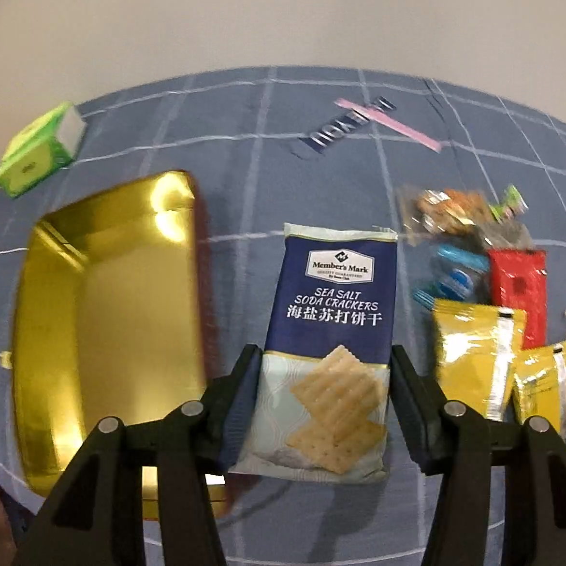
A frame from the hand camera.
To grasp the blue cracker packet at <321, 403>, the gripper must open about 4.6 centimetres.
The gold tin tray appears at a camera distance of 19.1 centimetres.
The red pack appears at a camera distance of 19.1 centimetres.
The real-world distance between the gold tin tray at <114, 331> and the red pack at <517, 272> is approximately 31.6 centimetres.
